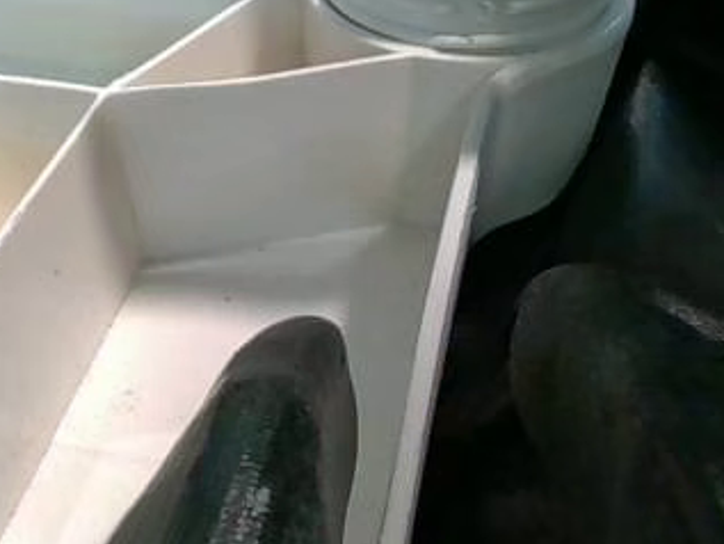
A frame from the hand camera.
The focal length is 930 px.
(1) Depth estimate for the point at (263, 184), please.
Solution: 15.1 centimeters
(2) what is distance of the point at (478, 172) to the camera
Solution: 14.3 centimeters
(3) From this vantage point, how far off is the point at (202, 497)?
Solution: 6.6 centimeters
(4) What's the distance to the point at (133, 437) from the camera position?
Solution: 13.7 centimeters
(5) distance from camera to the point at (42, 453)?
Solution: 13.5 centimeters
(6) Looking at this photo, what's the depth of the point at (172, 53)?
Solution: 14.6 centimeters
